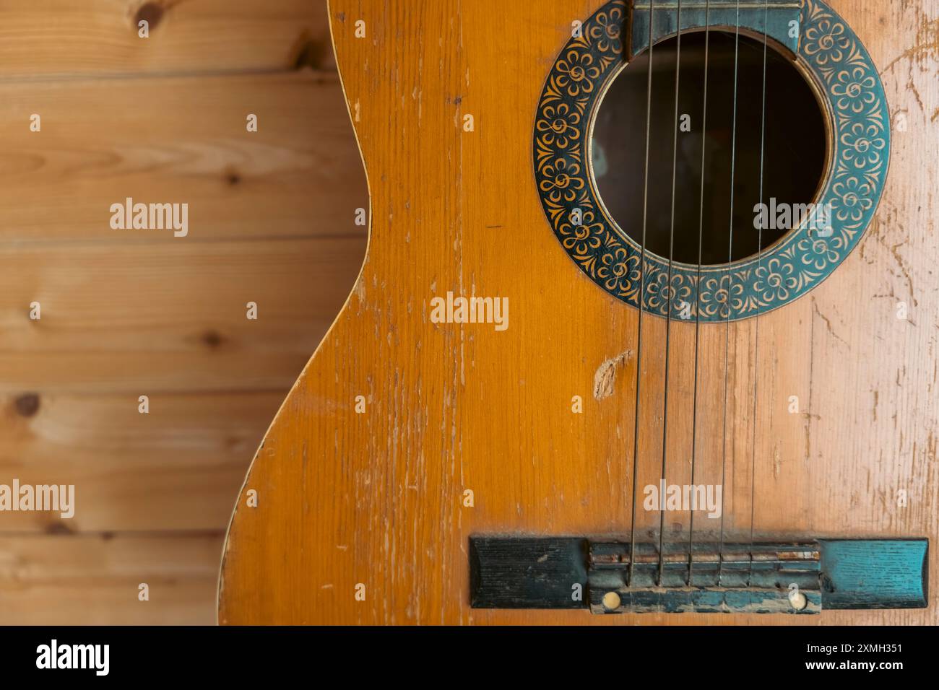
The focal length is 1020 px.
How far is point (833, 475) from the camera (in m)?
0.368
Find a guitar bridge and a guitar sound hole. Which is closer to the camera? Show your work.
Guitar bridge: at (698, 574), depth ≈ 36.4 cm
Guitar sound hole: at (717, 141), depth ≈ 40.8 cm
Depths: 36.4 < 40.8
Answer: guitar bridge
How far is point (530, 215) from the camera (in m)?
0.365
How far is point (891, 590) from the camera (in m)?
0.367
